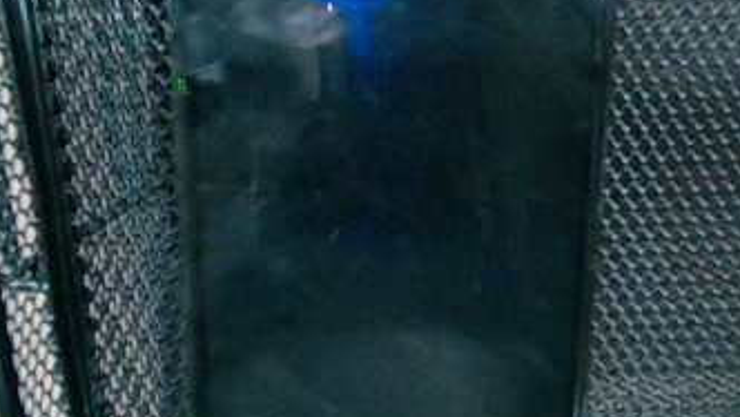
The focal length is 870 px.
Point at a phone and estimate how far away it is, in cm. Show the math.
Pixel: (393, 101)
Endpoints: (190, 317), (587, 317)
Apparent span = 587 − 190 = 397 px
Real span ≈ 7.2 cm
Depth = focal length × real span ÷ apparent span = 870 × 7.2 ÷ 397 = 15.8 cm
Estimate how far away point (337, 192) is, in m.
0.151
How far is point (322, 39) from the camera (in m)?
0.145
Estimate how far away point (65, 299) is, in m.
0.161
